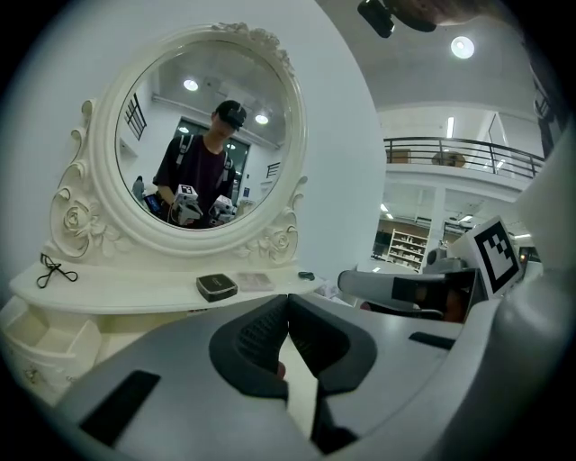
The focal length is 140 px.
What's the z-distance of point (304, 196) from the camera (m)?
0.482 m.
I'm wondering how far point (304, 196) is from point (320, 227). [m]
0.177 m.
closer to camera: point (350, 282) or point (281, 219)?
Point (350, 282).
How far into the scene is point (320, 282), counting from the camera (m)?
0.417 m.
